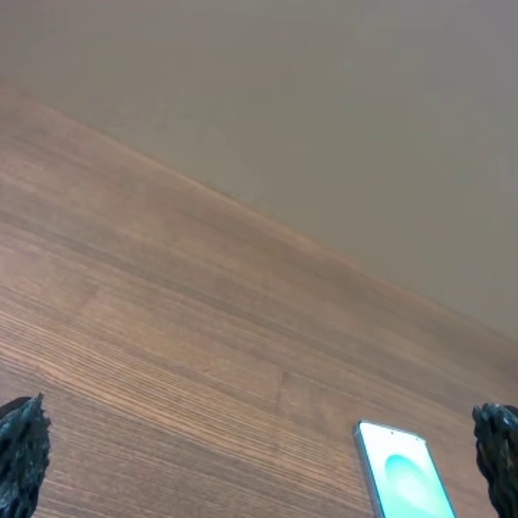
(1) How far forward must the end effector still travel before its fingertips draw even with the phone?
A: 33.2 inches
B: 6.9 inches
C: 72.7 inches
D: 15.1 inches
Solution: B
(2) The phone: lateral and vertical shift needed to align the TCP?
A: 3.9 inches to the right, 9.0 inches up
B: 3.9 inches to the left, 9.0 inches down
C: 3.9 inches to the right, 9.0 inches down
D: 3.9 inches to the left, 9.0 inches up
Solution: C
